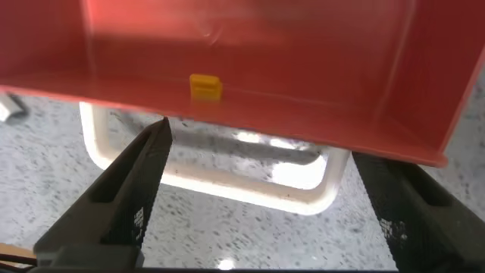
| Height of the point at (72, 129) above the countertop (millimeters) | 0 |
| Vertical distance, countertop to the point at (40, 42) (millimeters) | 43 |
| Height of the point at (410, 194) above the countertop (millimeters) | 80 |
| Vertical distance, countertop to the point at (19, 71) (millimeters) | 56 |
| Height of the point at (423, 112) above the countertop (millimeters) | 42 |
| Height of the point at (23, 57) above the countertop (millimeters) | 53 |
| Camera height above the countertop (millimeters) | 157 |
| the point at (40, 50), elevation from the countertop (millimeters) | 43 |
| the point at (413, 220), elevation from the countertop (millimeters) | 84 |
